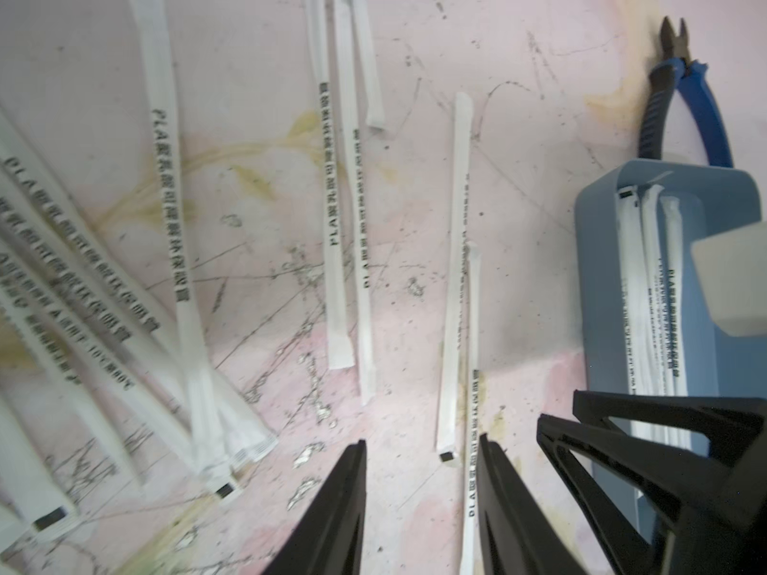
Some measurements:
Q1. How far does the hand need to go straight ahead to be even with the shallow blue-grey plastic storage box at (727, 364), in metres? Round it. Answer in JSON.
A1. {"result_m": 0.18}

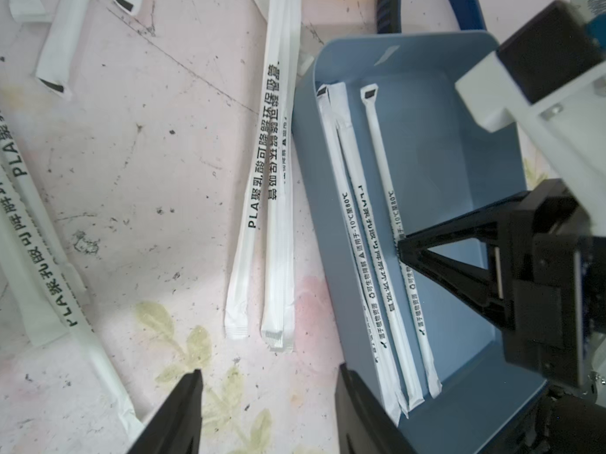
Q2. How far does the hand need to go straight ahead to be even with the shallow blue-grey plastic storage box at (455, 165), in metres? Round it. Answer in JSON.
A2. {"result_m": 0.19}

